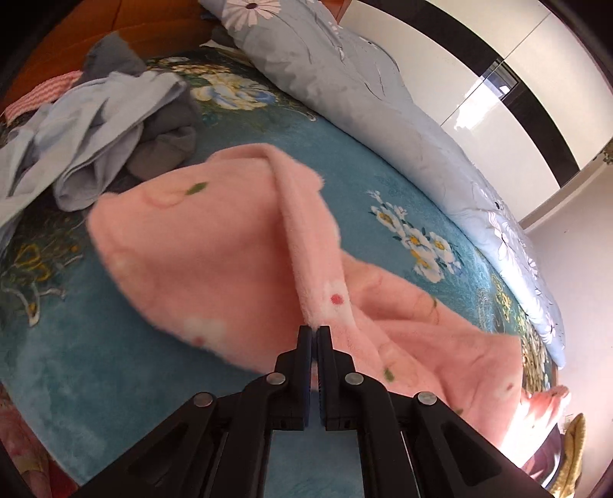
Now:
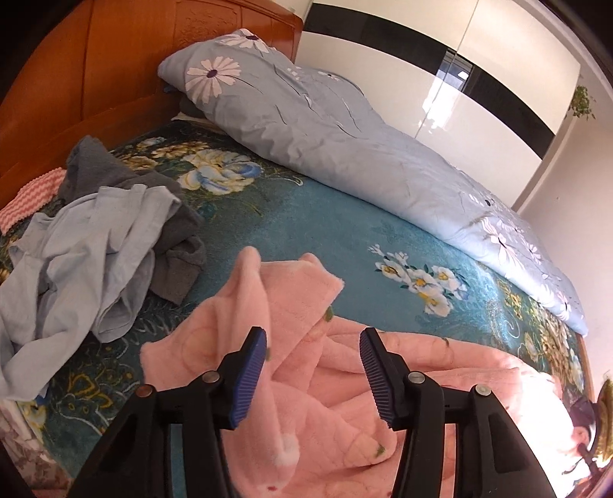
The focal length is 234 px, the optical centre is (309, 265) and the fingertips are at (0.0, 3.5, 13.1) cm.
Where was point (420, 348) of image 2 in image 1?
[403, 295]
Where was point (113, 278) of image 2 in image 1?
[93, 141]
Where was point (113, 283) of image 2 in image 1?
[91, 145]
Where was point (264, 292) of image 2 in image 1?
[237, 169]
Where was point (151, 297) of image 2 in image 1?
[126, 177]
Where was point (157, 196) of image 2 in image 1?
[162, 79]
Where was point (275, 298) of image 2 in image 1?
[245, 175]
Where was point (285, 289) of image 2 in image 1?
[258, 171]
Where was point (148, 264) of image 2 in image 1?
[133, 139]
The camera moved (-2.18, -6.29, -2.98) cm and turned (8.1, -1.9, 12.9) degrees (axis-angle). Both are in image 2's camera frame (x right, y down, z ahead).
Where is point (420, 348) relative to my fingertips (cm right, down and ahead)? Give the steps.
Match in image 1: (403, 295)
Lens distortion: too large to triangulate
Depth ≈ 24.7 cm
Right of the camera ≈ 13.4 cm
Down from the camera ≈ 10.1 cm
Offset = (right, down, depth) - fingertips = (13.4, 10.1, 24.7) - (0.0, 3.5, 13.1) = (13.4, 6.6, 11.6) cm
Would the fingertips close on that exact spot? no
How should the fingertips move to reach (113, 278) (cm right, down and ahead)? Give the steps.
Match in image 1: (93, 141)
Lens distortion: too large to triangulate
Depth ≈ 16.4 cm
Right of the camera ≈ -18.6 cm
Down from the camera ≈ 1.3 cm
Offset = (right, down, depth) - fingertips = (-18.6, 1.3, 16.4) - (0.0, 3.5, 13.1) = (-18.6, -2.2, 3.3) cm
Would the fingertips close on that exact spot? no
